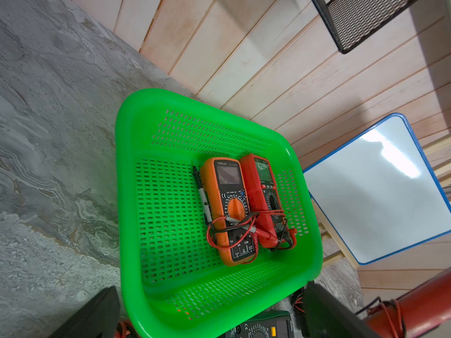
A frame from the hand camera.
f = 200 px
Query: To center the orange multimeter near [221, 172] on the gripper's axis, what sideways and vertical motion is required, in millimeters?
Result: Right by 16 millimeters / down by 53 millimeters.
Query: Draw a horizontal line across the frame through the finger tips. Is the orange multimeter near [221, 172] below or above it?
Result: Above.
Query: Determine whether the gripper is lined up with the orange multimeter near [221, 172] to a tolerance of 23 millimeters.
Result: Nope.
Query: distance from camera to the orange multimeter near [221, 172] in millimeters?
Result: Around 338 millimeters.
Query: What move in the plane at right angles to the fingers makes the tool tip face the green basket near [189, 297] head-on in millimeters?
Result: Left by 27 millimeters / down by 144 millimeters.
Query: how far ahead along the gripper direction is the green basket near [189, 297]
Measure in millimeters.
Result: Around 96 millimeters.
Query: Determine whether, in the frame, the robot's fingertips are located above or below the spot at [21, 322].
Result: Above.
